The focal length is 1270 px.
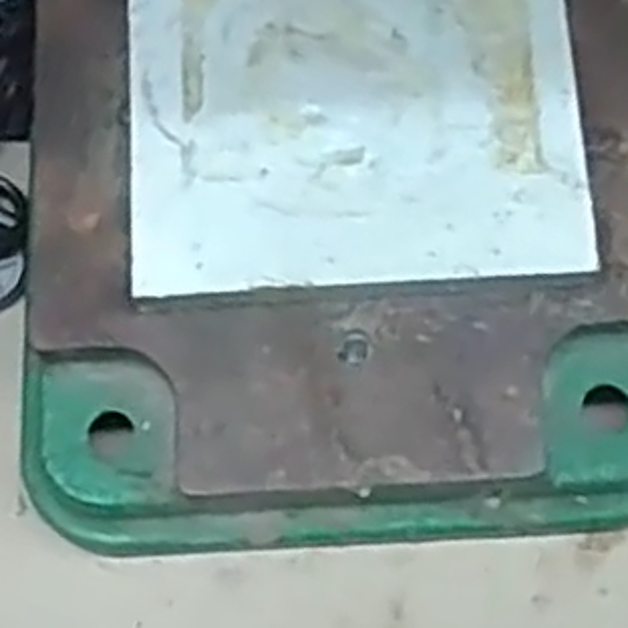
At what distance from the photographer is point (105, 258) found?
307 millimetres

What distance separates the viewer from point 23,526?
328 millimetres

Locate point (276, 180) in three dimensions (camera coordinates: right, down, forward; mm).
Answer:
(-9, -31, 296)

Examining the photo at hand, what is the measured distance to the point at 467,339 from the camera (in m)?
0.297

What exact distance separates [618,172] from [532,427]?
67 millimetres

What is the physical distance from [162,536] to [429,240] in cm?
9.7

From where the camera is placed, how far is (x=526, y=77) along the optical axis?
30.2 cm

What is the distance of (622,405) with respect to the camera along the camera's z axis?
0.308 m

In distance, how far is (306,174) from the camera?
0.973 feet

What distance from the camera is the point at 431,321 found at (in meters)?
0.299

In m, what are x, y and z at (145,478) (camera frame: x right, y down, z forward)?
(-0.040, 0.039, 0.304)

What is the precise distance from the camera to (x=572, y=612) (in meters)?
0.318

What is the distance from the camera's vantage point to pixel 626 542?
0.323 metres

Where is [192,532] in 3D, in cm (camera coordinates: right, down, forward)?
(-2.9, 5.3, 31.2)

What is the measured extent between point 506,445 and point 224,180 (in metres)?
0.089

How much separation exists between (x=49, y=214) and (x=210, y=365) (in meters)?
0.054

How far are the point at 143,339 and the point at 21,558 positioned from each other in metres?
0.070

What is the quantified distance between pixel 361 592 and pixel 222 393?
0.065m
